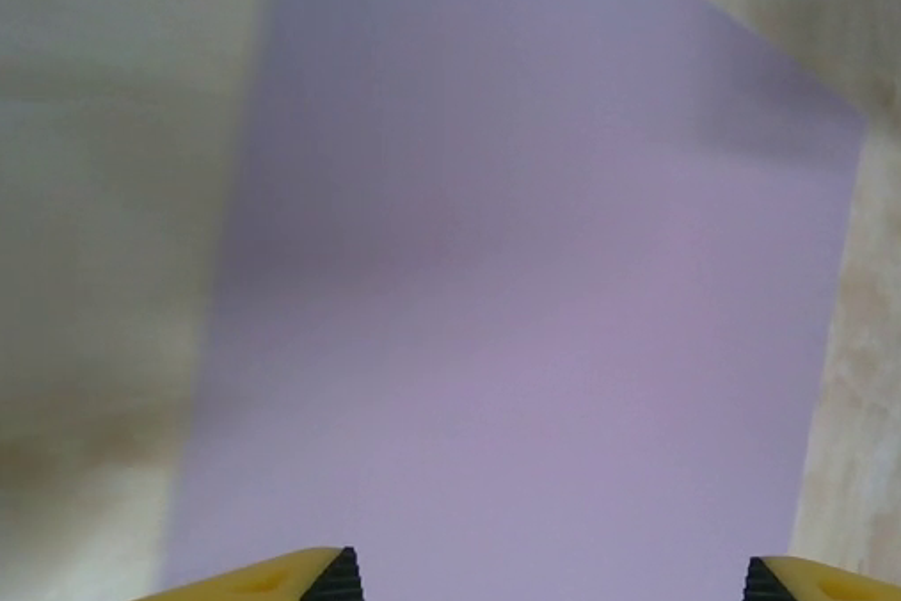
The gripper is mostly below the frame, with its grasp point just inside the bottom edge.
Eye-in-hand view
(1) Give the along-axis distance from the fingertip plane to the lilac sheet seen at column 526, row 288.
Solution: Approx. 73 mm
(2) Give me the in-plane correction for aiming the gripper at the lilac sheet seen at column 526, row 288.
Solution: 6 mm to the left, 13 mm up
